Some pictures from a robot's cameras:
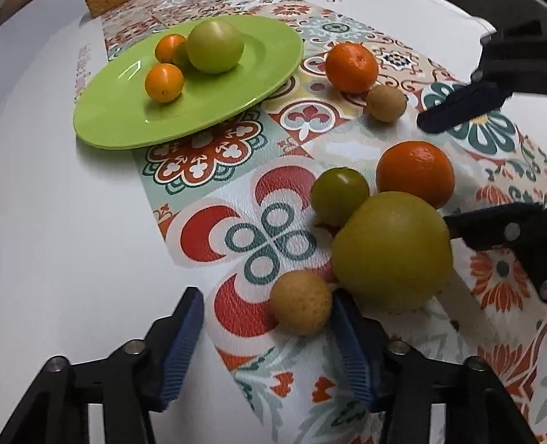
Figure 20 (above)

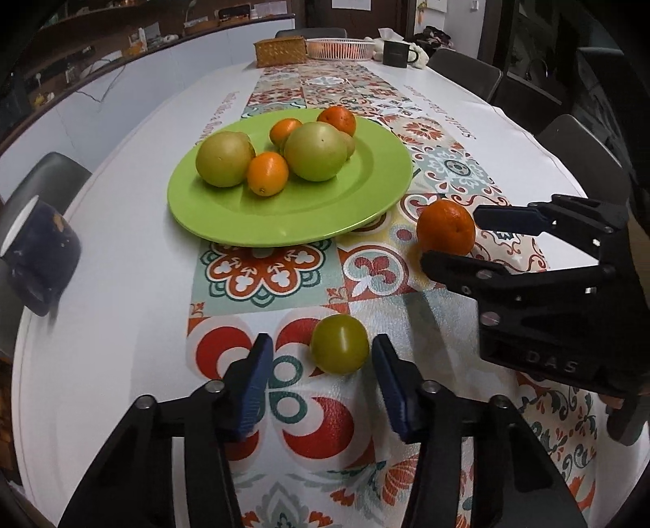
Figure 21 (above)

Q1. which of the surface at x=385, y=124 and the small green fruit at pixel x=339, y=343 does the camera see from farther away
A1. surface at x=385, y=124

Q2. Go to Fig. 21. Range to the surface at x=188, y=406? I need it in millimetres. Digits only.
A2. 63

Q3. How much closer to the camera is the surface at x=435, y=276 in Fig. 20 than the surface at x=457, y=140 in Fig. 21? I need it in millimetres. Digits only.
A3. 175

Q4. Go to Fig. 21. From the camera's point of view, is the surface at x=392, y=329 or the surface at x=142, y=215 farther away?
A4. surface at x=142, y=215

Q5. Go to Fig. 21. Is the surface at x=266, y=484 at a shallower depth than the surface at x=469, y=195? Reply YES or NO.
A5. YES

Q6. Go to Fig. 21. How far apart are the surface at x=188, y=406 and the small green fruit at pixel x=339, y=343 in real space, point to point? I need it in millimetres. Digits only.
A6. 68

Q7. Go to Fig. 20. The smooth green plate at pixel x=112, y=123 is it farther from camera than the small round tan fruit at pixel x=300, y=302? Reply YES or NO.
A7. YES

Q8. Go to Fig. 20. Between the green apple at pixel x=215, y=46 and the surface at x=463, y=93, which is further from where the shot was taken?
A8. green apple at pixel x=215, y=46

